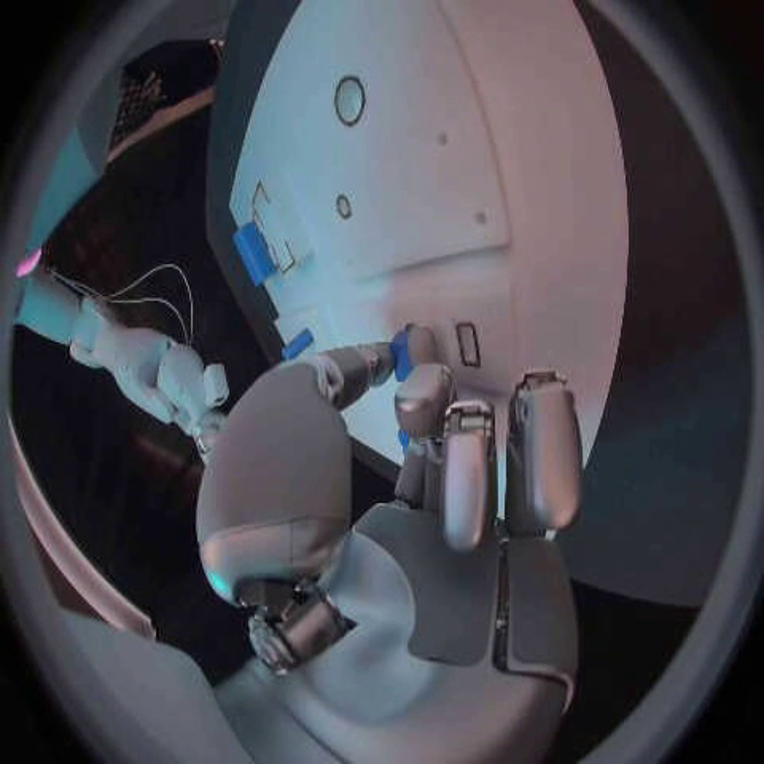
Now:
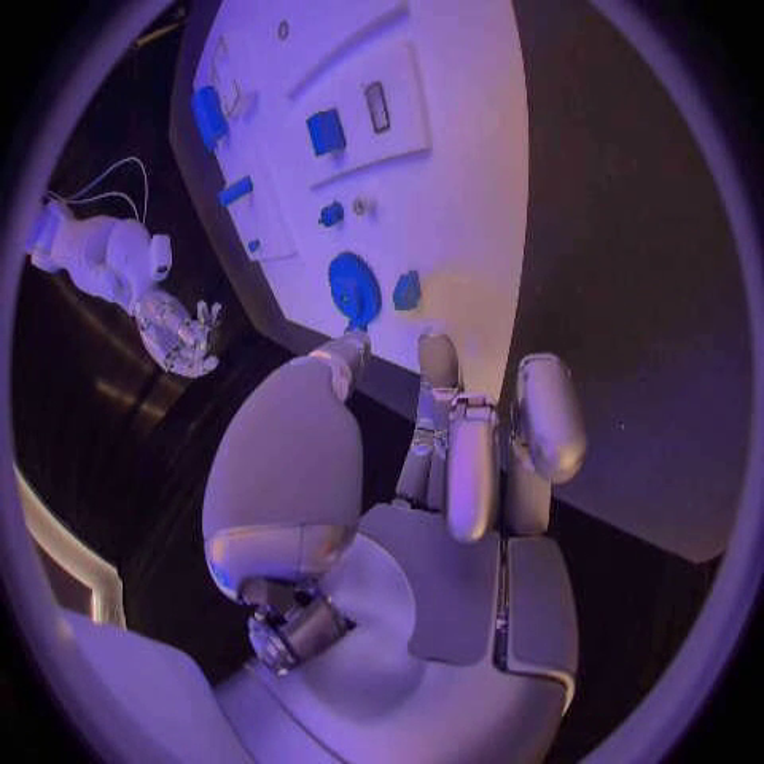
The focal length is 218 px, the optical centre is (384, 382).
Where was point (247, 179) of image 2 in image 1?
[306, 332]
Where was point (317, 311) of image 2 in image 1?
[380, 441]
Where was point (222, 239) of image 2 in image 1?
[270, 345]
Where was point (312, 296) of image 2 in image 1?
[376, 431]
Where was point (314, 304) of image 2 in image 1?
[377, 436]
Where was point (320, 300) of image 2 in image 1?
[385, 436]
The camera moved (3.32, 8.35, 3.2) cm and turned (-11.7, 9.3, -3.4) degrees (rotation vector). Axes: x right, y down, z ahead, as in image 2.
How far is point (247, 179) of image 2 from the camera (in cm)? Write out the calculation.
Same point in image 1: (306, 332)
Lens distortion: too large to triangulate
Depth by eye ≈ 17.2 cm
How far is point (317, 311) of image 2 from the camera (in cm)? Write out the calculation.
Same point in image 1: (380, 441)
Lens distortion: too large to triangulate
Depth by eye ≈ 29.2 cm
